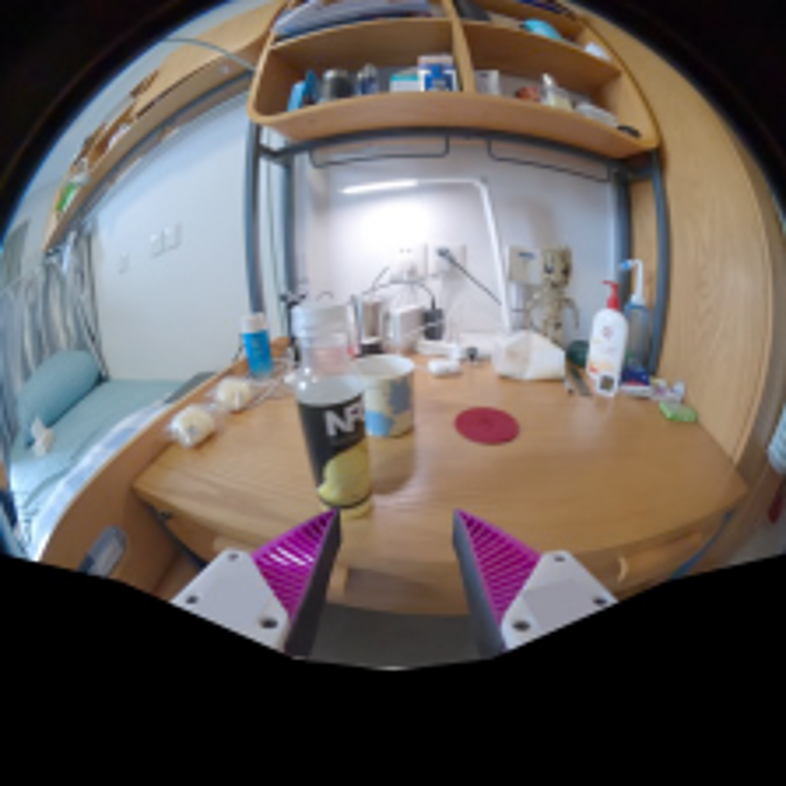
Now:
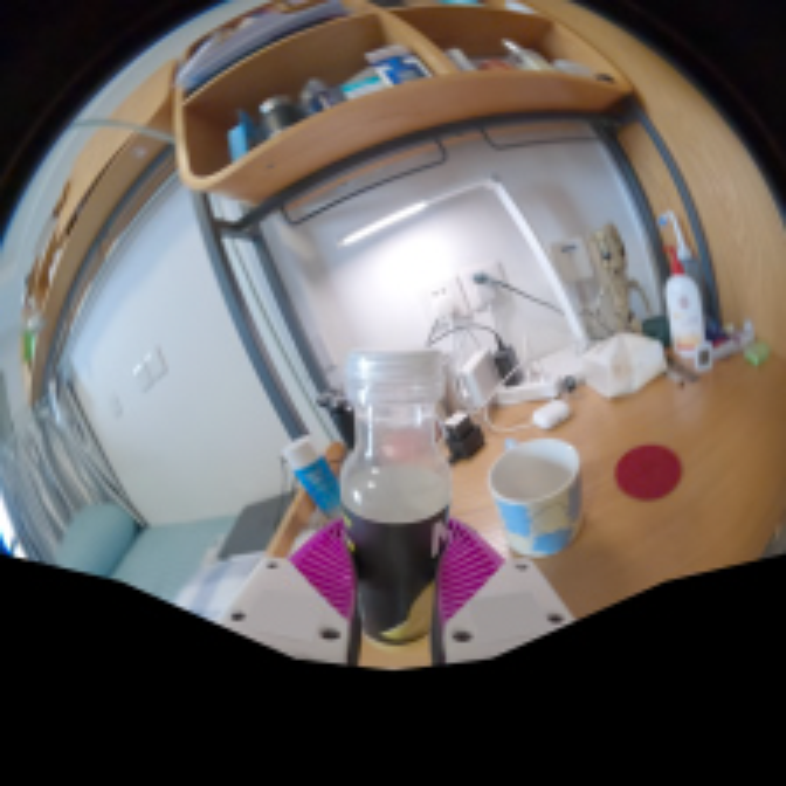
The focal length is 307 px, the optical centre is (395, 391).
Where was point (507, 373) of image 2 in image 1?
[426, 324]
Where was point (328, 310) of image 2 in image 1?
[318, 236]
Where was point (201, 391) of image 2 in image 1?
[200, 269]
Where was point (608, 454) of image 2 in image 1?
[465, 403]
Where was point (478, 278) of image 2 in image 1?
[441, 252]
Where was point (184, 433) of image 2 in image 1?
[172, 300]
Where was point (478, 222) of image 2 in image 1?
[460, 210]
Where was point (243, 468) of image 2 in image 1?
[209, 342]
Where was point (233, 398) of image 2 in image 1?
[222, 281]
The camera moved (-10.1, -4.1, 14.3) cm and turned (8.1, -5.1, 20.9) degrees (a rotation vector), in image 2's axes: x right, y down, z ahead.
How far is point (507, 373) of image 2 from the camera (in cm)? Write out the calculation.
Same point in image 1: (426, 324)
Lens distortion: small
With the camera's turn undone = (426, 324) rotated by (-8.1, 5.1, -20.9) degrees = (434, 356)
Shift in x = 434 - 507 = -73 px
Pixels from centre = 434 - 395 = 39 px
Depth = (focal length * move right - pixels from centre * move ahead) / shift = (307 * (-10.1) - 39 * 14.3) / (-73) = (-3100.7 - 557.7) / (-73) = -3658.4 / (-73) = 50.1 cm
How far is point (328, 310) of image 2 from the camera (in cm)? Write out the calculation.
Same point in image 1: (318, 236)
Lens distortion: too large to triangulate
Depth ≈ 60.7 cm
